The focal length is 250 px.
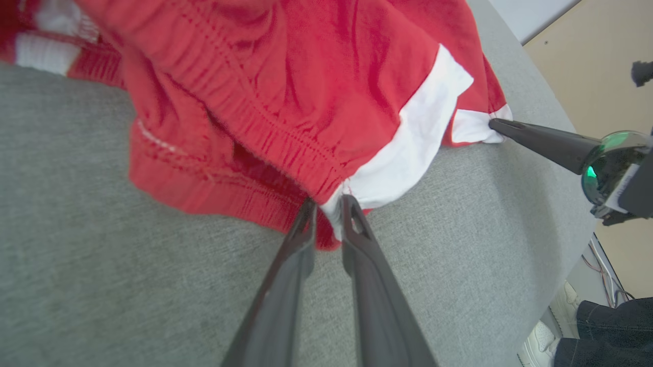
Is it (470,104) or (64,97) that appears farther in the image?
(470,104)

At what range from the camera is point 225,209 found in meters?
0.102

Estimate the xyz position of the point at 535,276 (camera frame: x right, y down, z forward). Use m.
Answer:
(0.181, 0.085, 0.208)

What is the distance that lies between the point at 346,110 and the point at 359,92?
0.017 m

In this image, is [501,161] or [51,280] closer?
[51,280]

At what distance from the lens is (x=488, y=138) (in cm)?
20.9

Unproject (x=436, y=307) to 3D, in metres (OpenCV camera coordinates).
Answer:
(0.066, 0.076, 0.145)

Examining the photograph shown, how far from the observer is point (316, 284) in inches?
4.48

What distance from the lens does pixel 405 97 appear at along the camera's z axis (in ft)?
0.424

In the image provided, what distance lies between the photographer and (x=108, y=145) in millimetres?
95

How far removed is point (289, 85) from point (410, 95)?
0.205 feet

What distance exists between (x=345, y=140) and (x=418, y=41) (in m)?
0.069

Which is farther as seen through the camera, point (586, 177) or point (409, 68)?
point (586, 177)

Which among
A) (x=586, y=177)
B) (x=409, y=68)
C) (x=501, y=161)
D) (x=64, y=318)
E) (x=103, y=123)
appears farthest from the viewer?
(x=501, y=161)

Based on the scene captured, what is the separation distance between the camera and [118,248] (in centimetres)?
8.6

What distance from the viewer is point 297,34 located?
116mm

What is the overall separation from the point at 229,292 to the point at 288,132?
0.222 ft

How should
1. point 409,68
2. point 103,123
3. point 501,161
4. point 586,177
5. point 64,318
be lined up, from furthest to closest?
point 501,161, point 586,177, point 409,68, point 103,123, point 64,318

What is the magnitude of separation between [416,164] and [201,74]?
0.102 meters

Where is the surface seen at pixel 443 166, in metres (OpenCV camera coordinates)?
(0.084, -0.007, 0.178)

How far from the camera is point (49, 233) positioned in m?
0.079

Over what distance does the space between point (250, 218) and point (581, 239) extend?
14.72 inches

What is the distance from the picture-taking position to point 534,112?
30.6cm
